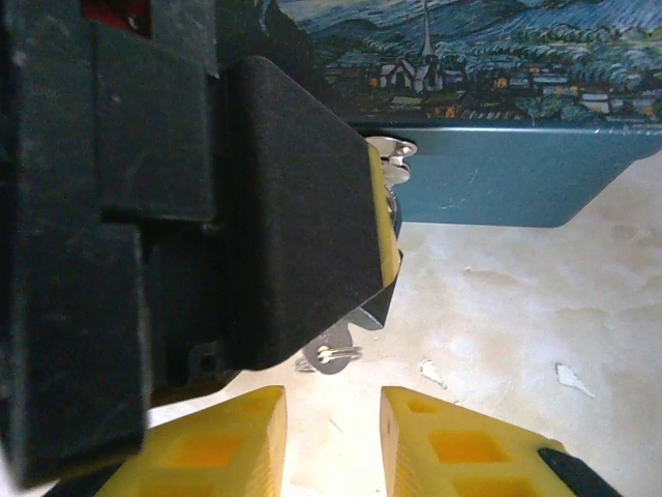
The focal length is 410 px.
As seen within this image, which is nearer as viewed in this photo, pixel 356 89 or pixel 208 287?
pixel 208 287

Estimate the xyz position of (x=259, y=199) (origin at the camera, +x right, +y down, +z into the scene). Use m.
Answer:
(-0.011, -0.008, 0.062)

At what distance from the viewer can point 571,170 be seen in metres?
0.127

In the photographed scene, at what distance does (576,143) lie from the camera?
0.371 feet

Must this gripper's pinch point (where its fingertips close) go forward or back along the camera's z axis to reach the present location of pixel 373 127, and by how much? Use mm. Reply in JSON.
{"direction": "forward", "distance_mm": 22}

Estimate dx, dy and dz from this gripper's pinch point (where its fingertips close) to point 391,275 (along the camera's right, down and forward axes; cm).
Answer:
(1.4, -3.0, 0.3)

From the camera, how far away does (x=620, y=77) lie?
0.364 feet

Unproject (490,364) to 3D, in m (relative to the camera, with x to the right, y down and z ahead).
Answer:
(0.063, 0.044, 0.159)

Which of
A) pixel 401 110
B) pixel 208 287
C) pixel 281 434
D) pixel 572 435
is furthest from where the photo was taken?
pixel 572 435

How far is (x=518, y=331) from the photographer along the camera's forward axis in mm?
162

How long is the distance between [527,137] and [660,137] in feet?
0.111

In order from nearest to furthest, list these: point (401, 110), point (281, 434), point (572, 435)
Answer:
point (281, 434), point (401, 110), point (572, 435)

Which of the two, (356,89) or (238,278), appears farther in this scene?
(356,89)

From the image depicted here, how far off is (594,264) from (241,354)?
161 millimetres

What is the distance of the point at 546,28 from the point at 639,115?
0.036 meters

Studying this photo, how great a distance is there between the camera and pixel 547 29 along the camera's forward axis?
0.118 m

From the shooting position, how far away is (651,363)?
153 millimetres

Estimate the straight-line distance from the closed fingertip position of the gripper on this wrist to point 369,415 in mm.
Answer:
72

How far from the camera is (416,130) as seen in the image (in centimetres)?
11.4

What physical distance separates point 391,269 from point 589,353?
0.363ft

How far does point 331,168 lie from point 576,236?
0.140 meters

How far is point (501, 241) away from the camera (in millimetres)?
175

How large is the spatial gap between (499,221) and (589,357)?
0.063 m

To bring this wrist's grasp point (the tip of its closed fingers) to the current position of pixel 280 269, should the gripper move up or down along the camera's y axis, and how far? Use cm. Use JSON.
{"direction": "up", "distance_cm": 3.3}

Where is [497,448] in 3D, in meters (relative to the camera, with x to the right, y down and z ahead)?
(0.027, 0.032, 0.066)

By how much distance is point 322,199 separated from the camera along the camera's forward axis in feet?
0.243

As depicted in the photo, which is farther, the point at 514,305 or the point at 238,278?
the point at 514,305
